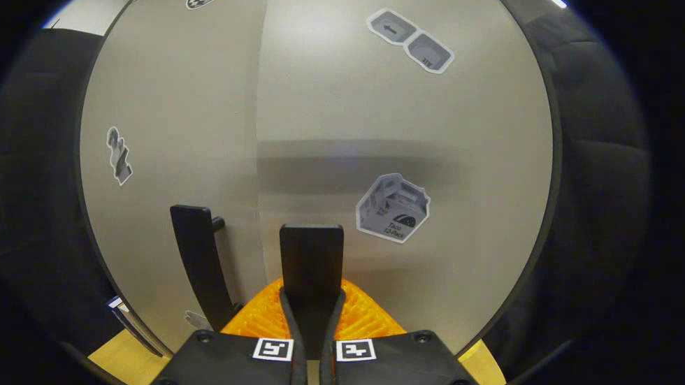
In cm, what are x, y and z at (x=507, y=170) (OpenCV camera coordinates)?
(11.7, -1.5, 12.6)

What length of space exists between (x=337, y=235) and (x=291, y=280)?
37 millimetres

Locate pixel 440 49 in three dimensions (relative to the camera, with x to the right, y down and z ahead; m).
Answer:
(0.068, -0.103, 0.107)

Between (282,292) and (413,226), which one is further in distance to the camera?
(413,226)

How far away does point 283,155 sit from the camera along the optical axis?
120 mm

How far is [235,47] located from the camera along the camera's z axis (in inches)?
4.30

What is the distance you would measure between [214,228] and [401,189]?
121mm

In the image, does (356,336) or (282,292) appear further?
(282,292)

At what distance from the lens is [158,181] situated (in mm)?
130

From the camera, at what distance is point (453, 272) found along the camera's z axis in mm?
141

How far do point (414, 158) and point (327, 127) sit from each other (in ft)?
0.175

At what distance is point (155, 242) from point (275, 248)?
123mm

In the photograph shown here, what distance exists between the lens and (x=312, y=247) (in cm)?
10.2

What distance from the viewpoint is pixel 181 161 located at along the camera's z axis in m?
0.127

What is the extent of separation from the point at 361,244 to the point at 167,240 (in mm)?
157

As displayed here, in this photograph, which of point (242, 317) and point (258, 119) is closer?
point (242, 317)

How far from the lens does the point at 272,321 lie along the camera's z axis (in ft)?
0.267

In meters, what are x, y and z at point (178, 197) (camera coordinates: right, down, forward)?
(-0.120, 0.005, 0.133)

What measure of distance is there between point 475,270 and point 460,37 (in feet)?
0.632

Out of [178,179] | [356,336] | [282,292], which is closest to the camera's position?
[356,336]

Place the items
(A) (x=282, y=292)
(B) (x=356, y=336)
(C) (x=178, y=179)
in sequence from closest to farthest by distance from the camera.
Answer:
(B) (x=356, y=336), (A) (x=282, y=292), (C) (x=178, y=179)

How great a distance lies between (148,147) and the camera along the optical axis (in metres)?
0.123

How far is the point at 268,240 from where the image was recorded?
130mm
